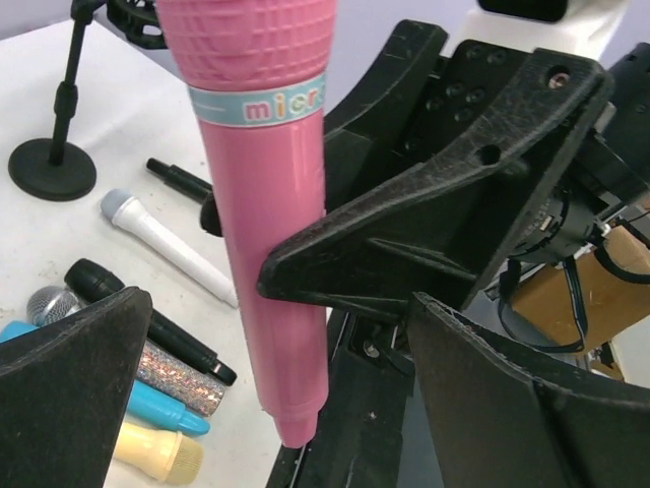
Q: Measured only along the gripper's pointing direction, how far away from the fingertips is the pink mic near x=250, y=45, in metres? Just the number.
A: 0.011
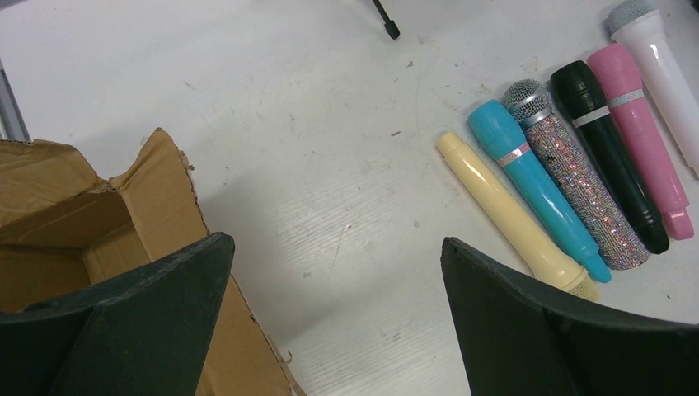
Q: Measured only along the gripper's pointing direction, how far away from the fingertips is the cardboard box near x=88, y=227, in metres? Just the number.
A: 0.114
